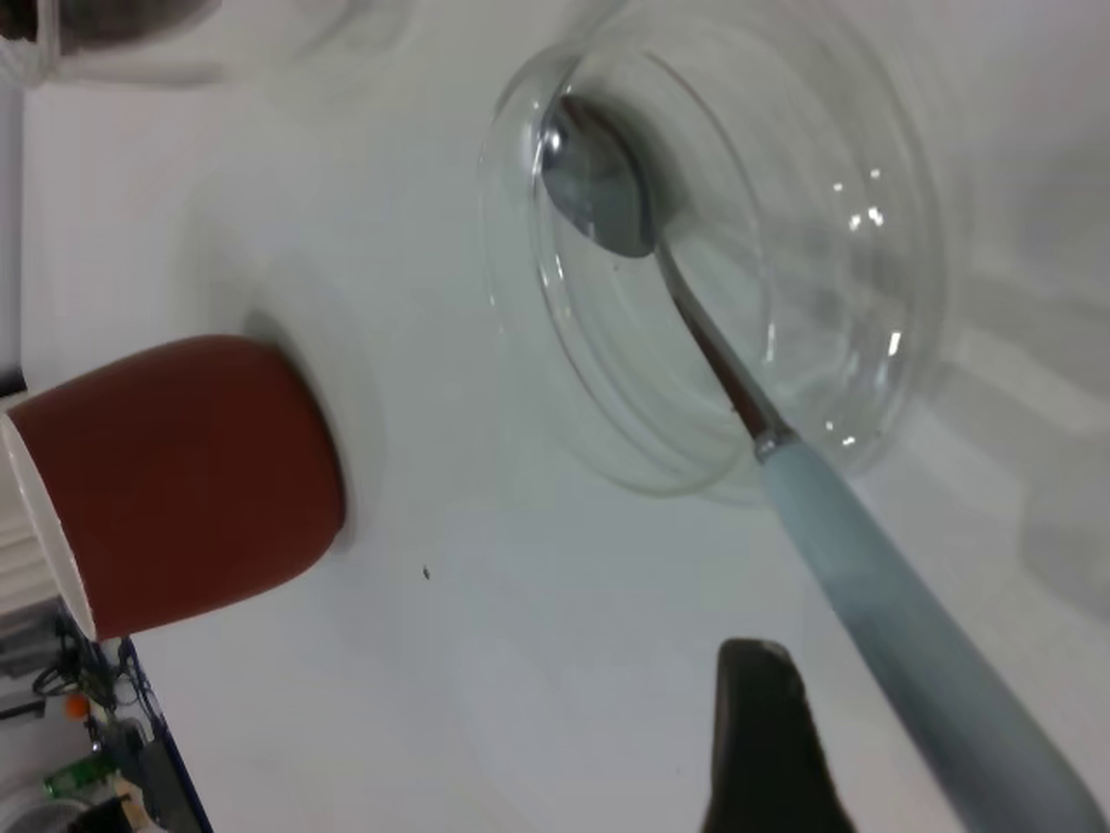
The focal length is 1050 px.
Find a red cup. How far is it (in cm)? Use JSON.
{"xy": [182, 476], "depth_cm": 33.1}
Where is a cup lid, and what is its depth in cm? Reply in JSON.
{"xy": [722, 261], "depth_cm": 18.5}
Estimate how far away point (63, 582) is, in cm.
37.4
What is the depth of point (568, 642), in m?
0.275
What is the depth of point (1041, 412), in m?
0.145
